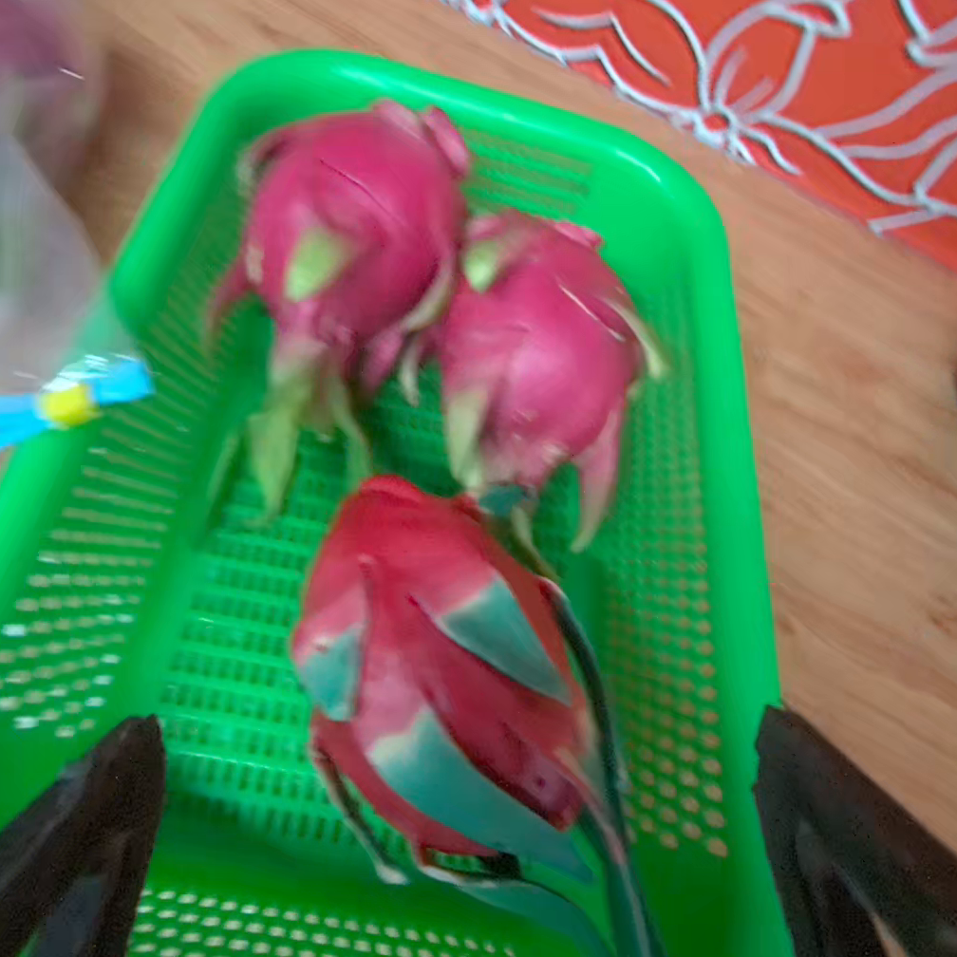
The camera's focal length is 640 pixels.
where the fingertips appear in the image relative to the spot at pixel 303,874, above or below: above
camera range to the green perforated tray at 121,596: 0.255m
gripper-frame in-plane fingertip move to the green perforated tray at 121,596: 0.137m to the left / 0.096m down
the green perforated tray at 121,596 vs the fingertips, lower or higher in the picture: higher
